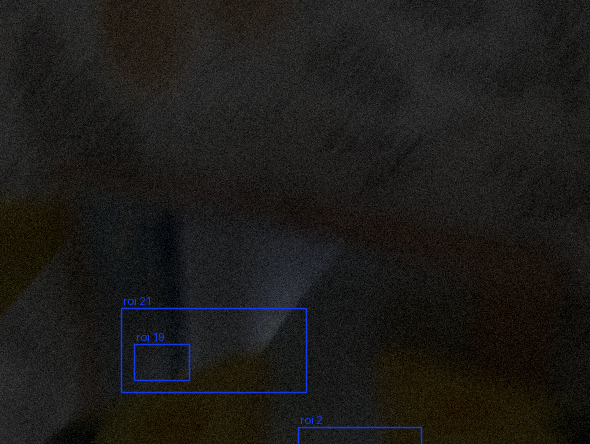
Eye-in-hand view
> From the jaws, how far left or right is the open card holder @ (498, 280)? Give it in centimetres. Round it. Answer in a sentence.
The sideways correction needed to align the end effector with the open card holder @ (498, 280) is 3 centimetres to the right.
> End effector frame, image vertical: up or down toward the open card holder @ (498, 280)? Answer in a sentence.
To point right at the open card holder @ (498, 280), the image-frame shift for the gripper is up.
